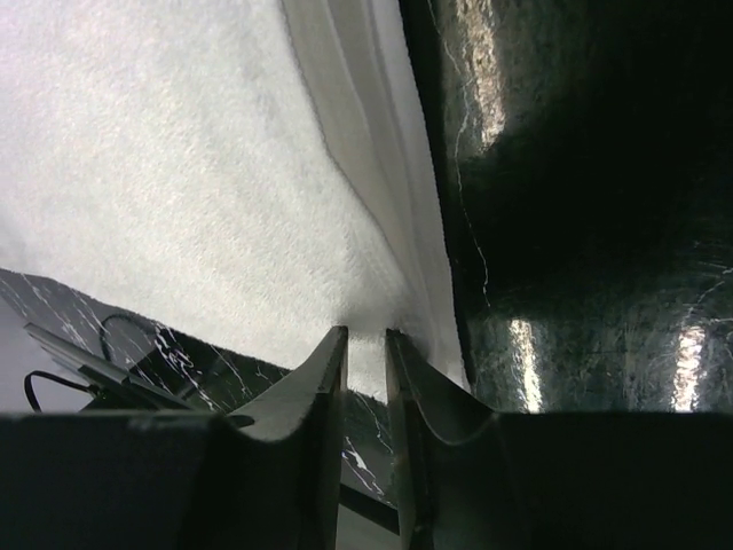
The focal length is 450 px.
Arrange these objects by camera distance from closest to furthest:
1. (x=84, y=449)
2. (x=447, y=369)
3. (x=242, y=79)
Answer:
(x=84, y=449), (x=242, y=79), (x=447, y=369)

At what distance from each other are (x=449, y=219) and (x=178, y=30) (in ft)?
0.278

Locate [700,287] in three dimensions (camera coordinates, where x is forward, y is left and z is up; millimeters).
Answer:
(90, -67, -1)

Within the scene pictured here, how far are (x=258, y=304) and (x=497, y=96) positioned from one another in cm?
11.8

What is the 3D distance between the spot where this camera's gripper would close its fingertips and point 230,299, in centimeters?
6.5

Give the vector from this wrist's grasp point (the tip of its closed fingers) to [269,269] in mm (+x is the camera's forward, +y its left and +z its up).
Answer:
(6, 33, 23)

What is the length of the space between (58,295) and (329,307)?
398 mm

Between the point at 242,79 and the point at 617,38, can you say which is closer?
the point at 617,38

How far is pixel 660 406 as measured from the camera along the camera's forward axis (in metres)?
0.113

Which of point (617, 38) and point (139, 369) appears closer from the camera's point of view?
point (617, 38)

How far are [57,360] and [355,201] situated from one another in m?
0.805

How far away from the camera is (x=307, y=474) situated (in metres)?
0.055

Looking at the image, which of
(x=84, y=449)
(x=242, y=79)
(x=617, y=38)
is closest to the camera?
(x=84, y=449)

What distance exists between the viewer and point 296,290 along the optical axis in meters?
0.154

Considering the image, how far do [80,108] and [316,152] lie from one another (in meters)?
0.107

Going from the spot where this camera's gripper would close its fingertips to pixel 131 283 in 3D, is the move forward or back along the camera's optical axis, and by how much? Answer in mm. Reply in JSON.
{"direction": "forward", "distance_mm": 81}

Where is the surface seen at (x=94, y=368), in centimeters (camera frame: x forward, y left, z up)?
(54.7, 34.1, -10.9)

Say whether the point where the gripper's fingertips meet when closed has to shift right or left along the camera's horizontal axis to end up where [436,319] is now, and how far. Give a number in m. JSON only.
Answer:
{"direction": "right", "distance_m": 0.021}

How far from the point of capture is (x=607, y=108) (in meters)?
0.080

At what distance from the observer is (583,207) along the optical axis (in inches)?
3.67

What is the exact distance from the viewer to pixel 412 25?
9.0 centimetres

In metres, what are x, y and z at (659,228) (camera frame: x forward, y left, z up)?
(0.087, -0.057, 0.010)

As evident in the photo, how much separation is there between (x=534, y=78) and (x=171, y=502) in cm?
8.7

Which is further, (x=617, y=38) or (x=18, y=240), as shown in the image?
(x=18, y=240)

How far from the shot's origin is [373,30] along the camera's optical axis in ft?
0.296

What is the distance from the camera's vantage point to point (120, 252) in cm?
21.4

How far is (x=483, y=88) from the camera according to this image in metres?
0.090
